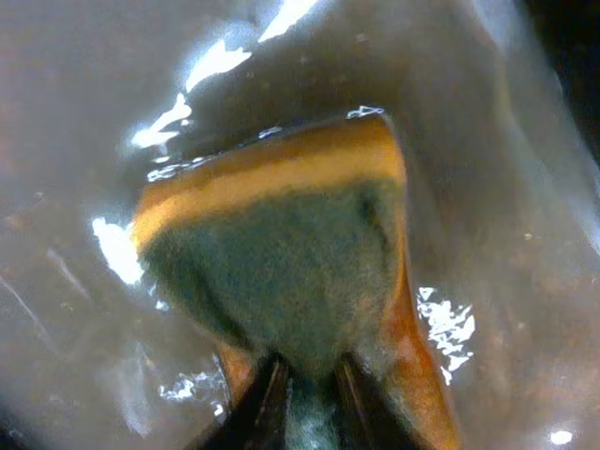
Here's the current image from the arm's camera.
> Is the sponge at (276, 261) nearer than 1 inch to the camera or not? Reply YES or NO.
NO
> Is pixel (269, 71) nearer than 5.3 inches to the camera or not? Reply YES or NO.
YES
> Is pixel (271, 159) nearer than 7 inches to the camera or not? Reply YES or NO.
YES
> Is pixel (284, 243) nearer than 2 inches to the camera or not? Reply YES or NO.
NO
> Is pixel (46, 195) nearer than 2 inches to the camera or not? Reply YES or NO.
NO
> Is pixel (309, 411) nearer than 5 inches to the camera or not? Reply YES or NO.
YES
